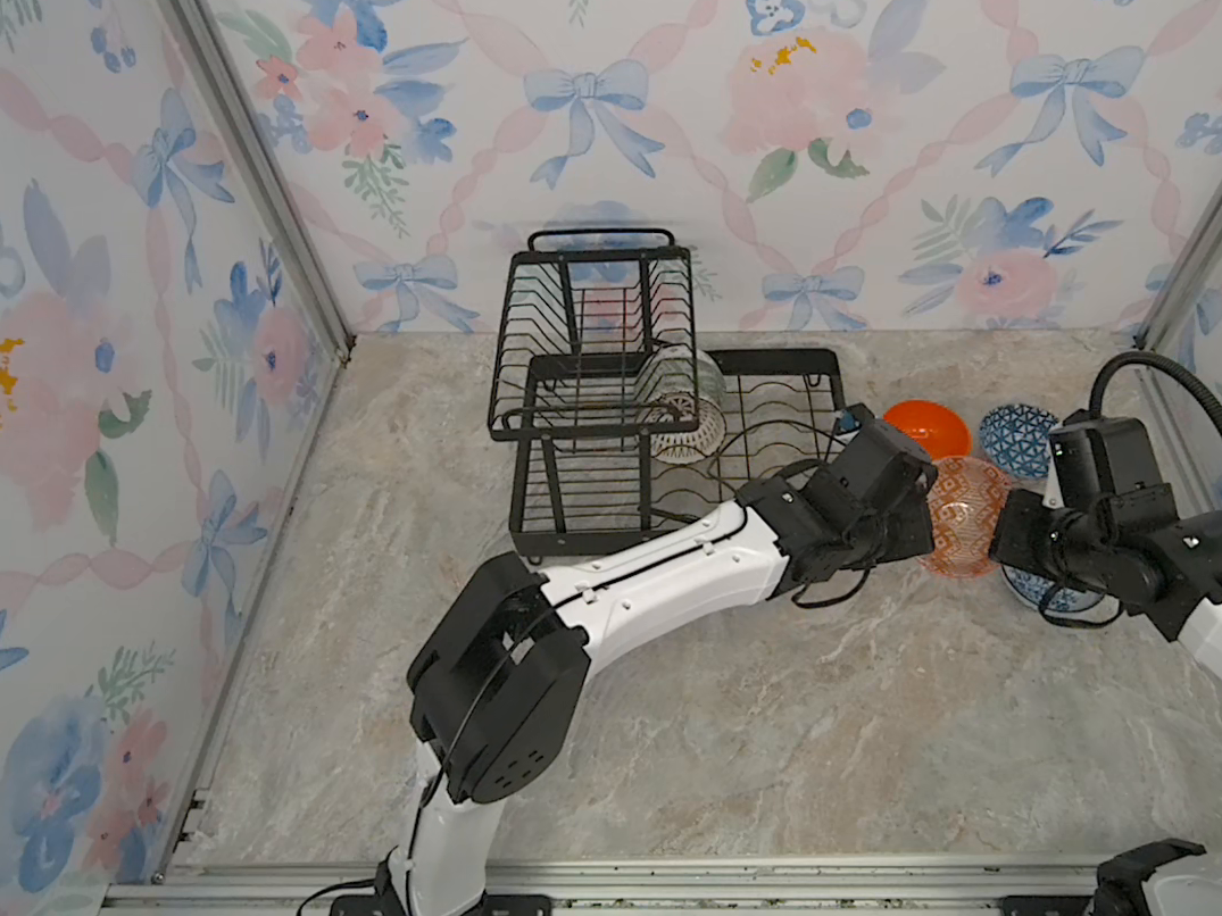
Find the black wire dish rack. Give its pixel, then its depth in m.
(628, 430), 0.813 m
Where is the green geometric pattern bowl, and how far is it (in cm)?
(703, 374), 110.4 cm
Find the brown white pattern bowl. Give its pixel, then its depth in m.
(687, 448), 1.085 m
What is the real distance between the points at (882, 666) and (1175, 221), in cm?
69.8
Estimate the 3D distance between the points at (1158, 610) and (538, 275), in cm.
68.3
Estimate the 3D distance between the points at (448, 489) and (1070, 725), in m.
0.763
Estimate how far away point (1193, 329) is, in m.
1.168
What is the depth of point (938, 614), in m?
0.962
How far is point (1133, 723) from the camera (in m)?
0.883
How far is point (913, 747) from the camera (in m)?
0.869
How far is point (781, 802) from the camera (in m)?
0.835
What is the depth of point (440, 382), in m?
1.175
